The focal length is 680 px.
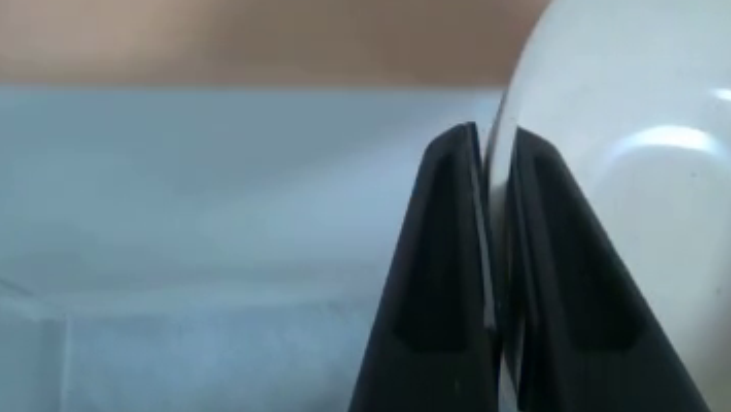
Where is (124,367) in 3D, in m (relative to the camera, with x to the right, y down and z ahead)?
(-0.305, 0.206, 0.908)

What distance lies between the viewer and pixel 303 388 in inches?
36.93

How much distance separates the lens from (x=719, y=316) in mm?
160

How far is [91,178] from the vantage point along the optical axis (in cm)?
31.1

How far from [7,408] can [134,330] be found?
0.653 ft

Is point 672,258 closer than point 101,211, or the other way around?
point 672,258

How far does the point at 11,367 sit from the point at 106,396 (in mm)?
177

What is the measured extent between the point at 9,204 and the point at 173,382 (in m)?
0.617

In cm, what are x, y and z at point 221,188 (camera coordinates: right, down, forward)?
(-7.0, -0.9, 34.2)

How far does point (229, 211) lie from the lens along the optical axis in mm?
391

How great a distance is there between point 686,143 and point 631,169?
0.054 ft

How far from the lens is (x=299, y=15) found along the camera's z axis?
191 mm

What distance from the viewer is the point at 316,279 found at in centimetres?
68.8

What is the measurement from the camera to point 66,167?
294mm

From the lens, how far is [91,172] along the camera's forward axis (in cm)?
30.1

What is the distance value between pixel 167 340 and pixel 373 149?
2.301 feet

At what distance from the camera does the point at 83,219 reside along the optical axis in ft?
1.260

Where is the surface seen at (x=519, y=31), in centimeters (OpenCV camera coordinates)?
(4.8, -5.4, 20.3)

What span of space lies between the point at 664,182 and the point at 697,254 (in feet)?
0.067
